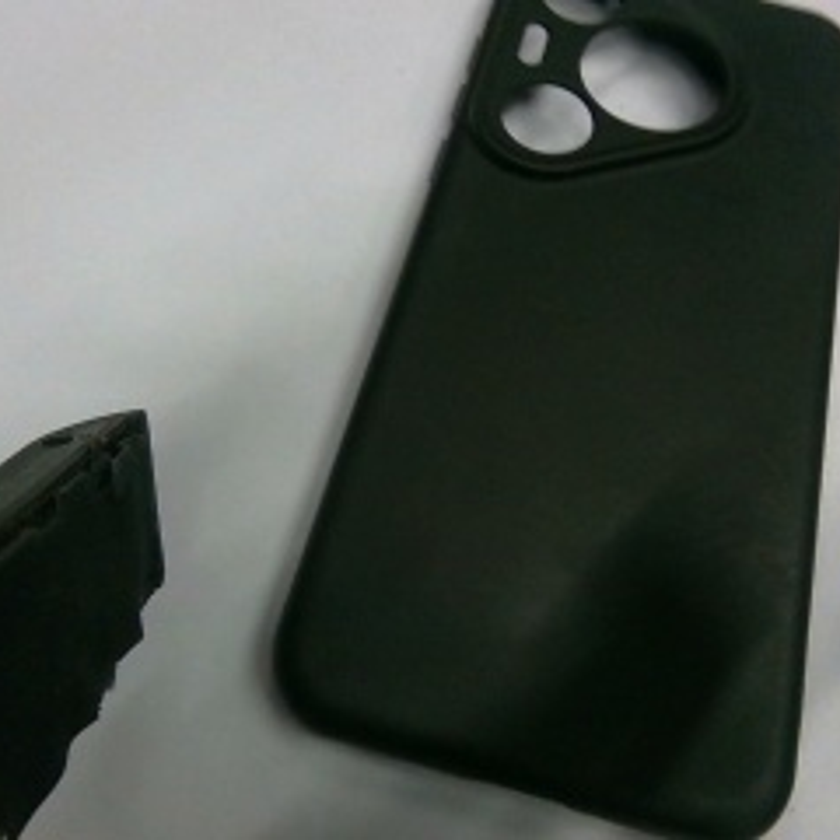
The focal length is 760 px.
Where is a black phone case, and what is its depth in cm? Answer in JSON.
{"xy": [544, 635], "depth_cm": 10.9}
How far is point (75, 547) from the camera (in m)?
0.073
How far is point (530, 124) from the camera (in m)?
0.143
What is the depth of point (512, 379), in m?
0.122
